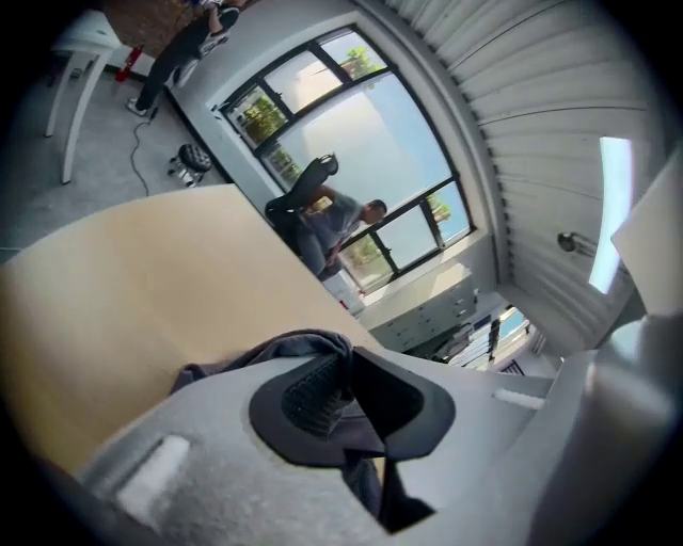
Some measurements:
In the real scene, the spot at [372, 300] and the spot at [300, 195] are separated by 174 cm, point to point.
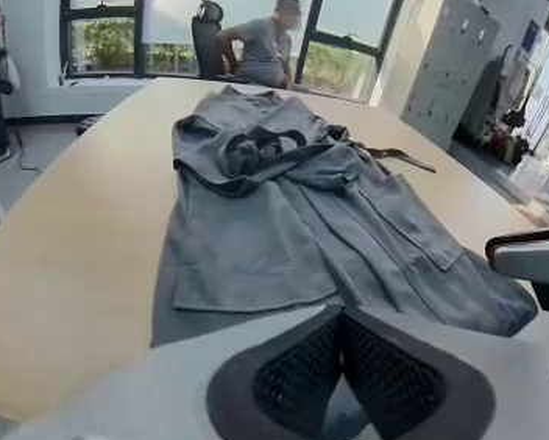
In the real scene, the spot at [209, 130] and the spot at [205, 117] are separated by 9 cm, point to point.
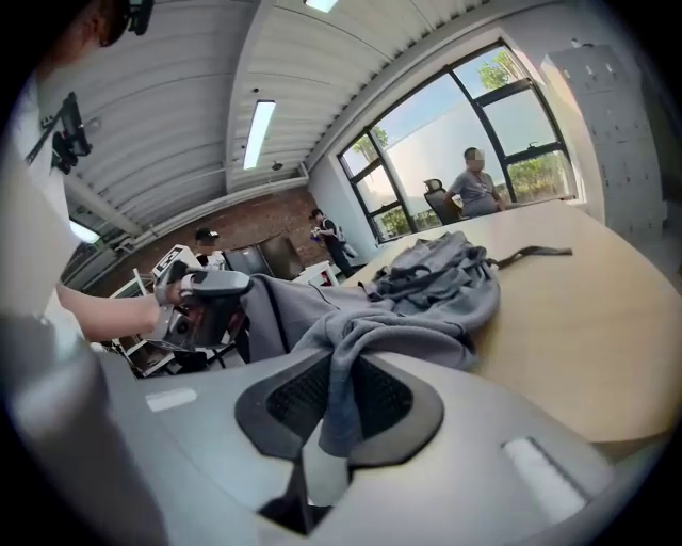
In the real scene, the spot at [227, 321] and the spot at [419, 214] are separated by 291 cm, point to point.
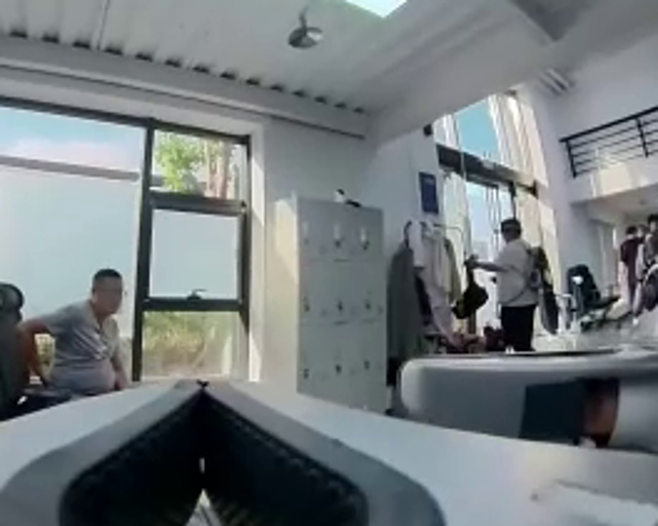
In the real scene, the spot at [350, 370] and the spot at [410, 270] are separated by 117 cm, point to point.
